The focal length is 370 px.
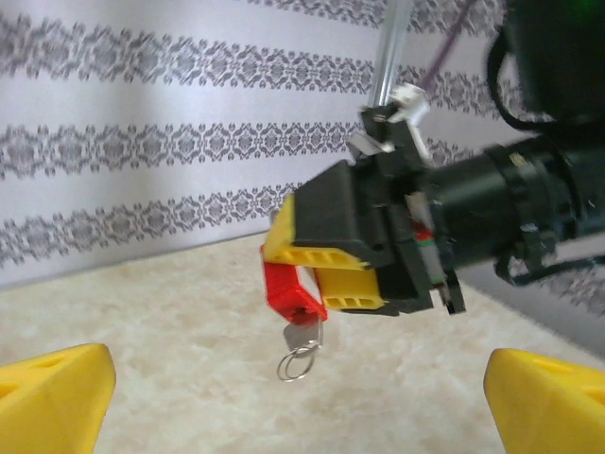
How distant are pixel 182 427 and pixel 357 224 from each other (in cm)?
33.6

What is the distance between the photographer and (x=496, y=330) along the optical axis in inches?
23.94

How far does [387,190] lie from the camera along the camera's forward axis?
0.594ft

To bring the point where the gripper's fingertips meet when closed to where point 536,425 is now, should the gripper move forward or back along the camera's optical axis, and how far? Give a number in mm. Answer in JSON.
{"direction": "back", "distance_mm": 18}

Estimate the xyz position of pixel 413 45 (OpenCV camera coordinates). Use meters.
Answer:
(0.250, -0.393, 0.787)

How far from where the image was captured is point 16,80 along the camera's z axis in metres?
0.476

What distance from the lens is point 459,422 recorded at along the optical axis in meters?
0.438

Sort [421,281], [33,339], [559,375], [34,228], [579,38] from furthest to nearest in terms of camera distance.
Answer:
[34,228]
[33,339]
[421,281]
[579,38]
[559,375]

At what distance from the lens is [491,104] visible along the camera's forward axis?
27.12 inches

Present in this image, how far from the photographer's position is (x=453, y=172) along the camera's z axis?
0.183 meters

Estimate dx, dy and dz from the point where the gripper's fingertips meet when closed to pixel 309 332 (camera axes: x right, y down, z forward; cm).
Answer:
(0.6, 2.1, 10.8)

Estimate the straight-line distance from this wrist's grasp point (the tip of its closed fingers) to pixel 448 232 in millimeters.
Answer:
113

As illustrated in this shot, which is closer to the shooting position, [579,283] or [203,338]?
[203,338]

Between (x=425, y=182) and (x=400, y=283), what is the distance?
0.068m

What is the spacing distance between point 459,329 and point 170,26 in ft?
2.153

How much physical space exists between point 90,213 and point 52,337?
0.203 m

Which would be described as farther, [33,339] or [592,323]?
[592,323]

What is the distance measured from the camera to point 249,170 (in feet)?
2.463

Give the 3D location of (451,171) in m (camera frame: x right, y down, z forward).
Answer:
(0.077, -0.029, 0.184)

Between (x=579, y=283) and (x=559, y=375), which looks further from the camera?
(x=579, y=283)

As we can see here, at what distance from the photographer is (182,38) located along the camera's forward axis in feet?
1.890

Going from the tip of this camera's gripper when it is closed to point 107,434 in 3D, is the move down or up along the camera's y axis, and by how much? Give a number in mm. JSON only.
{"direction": "down", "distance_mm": 174}

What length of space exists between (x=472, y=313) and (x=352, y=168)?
54.7cm

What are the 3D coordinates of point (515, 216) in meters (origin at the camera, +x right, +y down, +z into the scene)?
(0.101, -0.006, 0.169)

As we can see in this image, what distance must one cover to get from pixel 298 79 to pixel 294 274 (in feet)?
2.029

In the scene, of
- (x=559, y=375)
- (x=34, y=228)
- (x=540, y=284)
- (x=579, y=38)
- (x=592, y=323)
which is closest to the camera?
(x=559, y=375)

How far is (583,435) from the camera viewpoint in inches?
2.53
